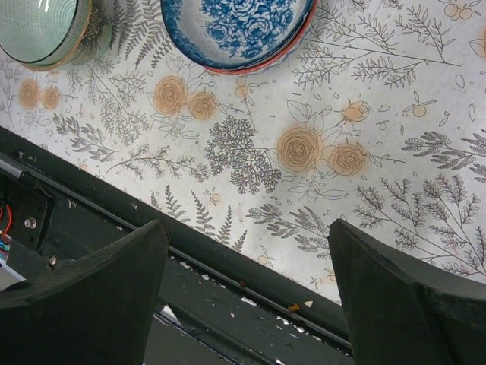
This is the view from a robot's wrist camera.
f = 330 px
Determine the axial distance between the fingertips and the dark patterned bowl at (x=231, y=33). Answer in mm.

Around 196 mm to go.

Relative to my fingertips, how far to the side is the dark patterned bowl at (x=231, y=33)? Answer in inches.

0.6 in to the left.

